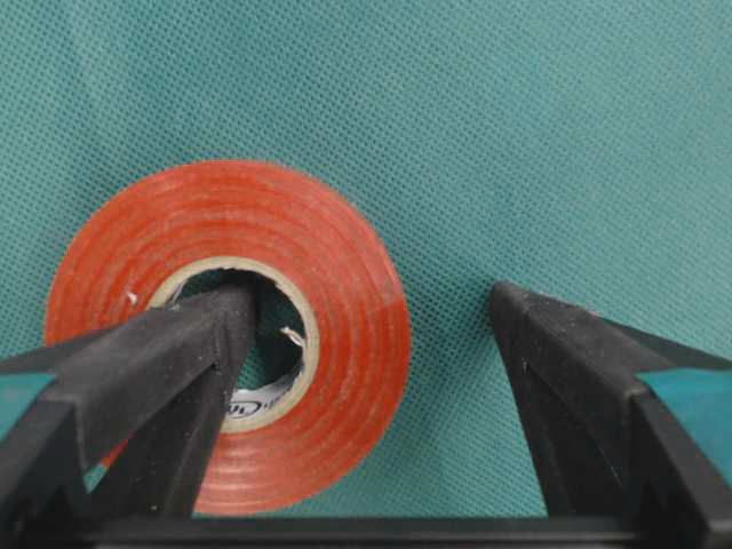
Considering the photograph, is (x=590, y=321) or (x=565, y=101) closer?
(x=590, y=321)

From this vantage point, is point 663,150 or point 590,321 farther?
point 663,150

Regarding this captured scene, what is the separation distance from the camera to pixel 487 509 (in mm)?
174

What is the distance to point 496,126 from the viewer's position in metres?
0.16

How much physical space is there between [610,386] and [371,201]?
0.08 metres

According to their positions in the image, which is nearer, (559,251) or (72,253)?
(72,253)

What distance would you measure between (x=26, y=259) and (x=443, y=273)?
9.2cm

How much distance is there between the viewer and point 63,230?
0.16 meters

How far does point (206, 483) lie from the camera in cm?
15.1

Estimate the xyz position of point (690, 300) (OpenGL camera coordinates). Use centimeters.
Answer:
(7.6, -0.7, -16.6)

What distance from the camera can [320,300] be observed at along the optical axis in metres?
0.14

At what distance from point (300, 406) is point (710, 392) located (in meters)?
0.08

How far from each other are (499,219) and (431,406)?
4.6cm

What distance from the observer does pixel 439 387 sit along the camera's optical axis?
168mm

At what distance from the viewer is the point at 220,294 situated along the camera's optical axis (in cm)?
14.6

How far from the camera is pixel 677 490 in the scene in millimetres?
83

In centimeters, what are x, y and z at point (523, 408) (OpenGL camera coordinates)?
(3.2, -2.7, -14.0)

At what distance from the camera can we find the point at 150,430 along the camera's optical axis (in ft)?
0.45

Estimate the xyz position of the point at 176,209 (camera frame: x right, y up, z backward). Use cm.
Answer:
(-3.5, 1.2, -14.1)

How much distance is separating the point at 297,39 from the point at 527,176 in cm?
5.8
